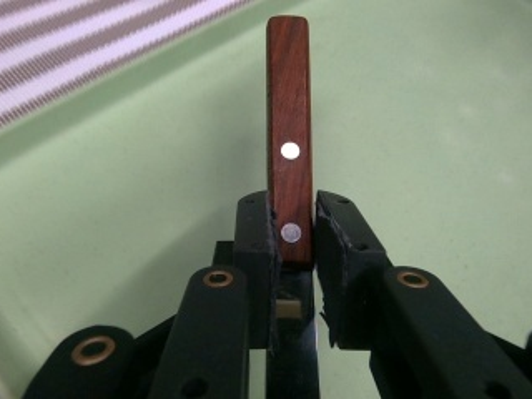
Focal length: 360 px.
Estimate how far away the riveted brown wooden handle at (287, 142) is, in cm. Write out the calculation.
Physical span ≈ 1.2 cm
Edges: (267, 143), (309, 142)
Span in the image = √((309 − 267)² + (143 − 142)²) = 42 px
Depth = focal length × physical span ÷ span in the image = 360 × 1.2 ÷ 42 = 10.3 cm
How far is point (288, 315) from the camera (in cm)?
8.6
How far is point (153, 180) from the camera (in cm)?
14.9
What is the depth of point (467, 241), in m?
0.158
